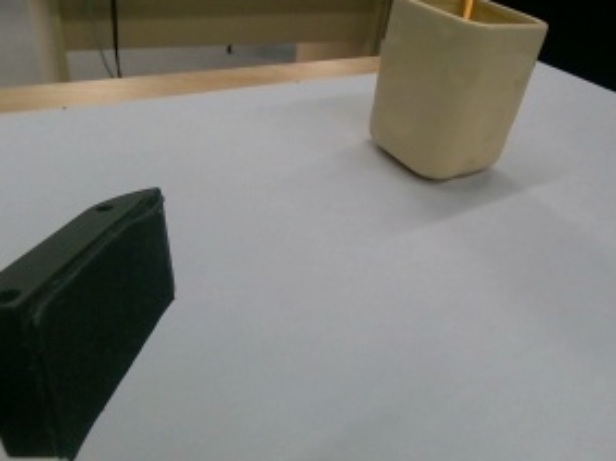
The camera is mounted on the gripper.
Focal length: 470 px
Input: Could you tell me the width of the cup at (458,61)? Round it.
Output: Something like 10cm.
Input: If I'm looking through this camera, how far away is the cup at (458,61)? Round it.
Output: Estimated at 28cm.
